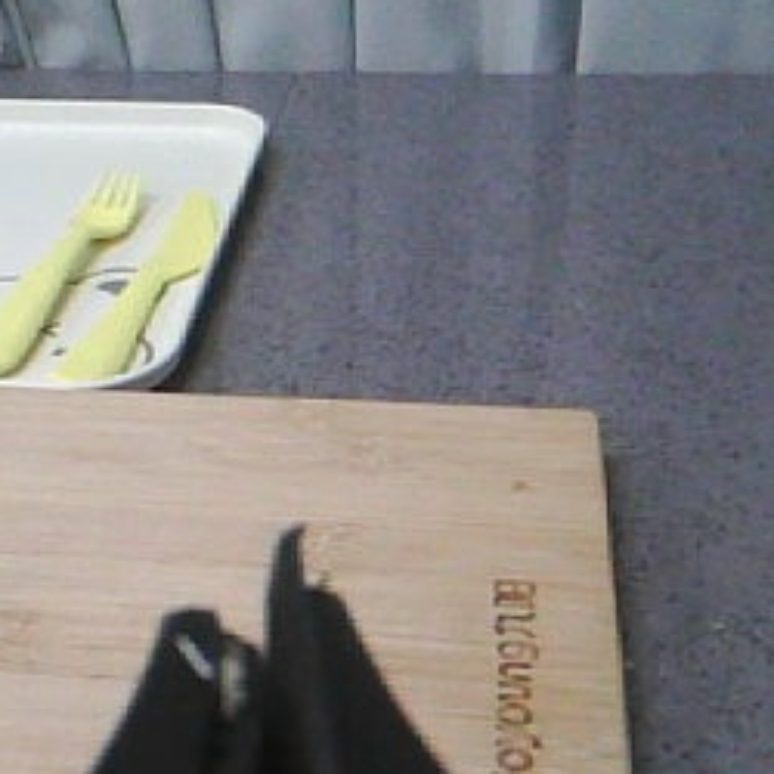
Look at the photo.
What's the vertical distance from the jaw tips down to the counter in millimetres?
169
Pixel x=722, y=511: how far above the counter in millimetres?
0
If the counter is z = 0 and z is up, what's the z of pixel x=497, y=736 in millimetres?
17
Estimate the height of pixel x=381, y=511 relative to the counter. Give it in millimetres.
17
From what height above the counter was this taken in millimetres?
251
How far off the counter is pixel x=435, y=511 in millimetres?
17
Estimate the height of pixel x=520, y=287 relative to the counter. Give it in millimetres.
0
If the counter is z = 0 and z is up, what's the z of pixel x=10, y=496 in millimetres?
15
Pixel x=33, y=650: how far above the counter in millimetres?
16
